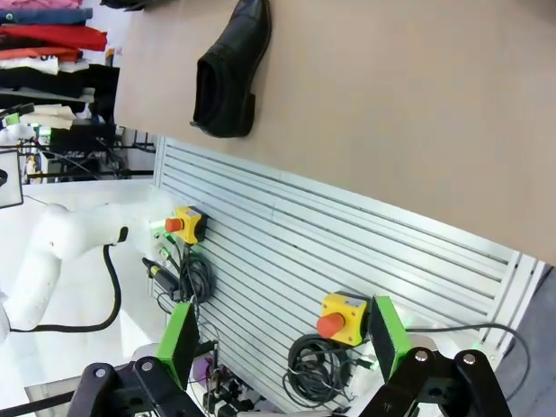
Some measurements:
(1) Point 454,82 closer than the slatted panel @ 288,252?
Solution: Yes
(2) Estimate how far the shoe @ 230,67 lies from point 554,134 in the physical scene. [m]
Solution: 0.447 meters
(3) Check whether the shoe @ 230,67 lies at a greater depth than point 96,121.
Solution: No
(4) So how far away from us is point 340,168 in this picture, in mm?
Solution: 444 millimeters
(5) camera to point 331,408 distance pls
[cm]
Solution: 61.7 centimeters
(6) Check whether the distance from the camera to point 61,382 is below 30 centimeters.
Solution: No
